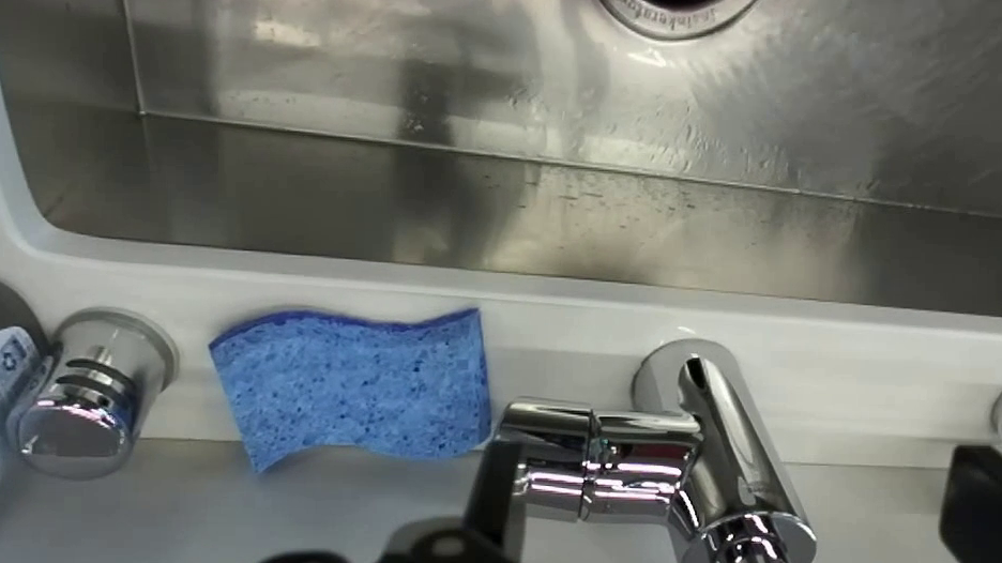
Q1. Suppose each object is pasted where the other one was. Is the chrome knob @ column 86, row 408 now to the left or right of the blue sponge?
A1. Right.

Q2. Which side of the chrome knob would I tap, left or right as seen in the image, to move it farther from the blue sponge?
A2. Right.

